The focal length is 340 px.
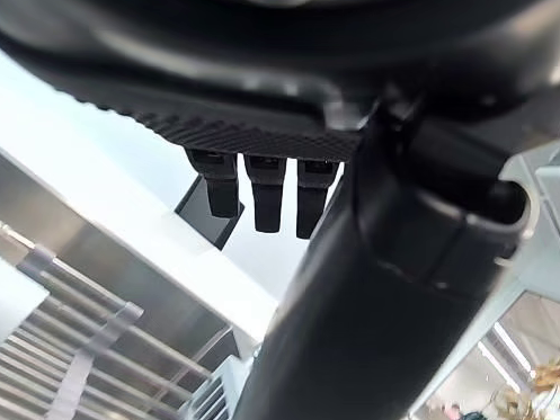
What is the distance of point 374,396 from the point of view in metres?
0.069

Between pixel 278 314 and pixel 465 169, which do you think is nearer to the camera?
pixel 465 169

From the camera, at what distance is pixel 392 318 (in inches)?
2.41

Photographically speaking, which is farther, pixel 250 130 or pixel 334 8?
pixel 250 130

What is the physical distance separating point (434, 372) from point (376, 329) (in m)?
0.018

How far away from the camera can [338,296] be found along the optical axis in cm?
6.5

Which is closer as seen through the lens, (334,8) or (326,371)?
(334,8)

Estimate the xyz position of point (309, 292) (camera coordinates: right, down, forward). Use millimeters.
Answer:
(6, 18, 71)

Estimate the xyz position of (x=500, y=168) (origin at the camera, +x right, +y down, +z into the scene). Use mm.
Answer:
(39, -8, 58)

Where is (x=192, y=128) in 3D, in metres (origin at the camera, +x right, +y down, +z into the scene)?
(-0.018, -0.017, 0.078)

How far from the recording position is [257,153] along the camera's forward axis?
0.089 metres

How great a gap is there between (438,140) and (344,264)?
0.028 m

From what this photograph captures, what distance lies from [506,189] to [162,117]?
2.62 inches

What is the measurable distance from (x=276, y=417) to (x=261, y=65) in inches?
3.07

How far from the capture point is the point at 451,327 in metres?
0.060

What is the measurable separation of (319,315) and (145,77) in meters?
0.052

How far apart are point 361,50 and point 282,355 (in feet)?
0.210

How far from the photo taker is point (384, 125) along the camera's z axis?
0.200ft

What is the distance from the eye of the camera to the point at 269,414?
8.3cm

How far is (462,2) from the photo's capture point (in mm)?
46

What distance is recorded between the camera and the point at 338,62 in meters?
0.052
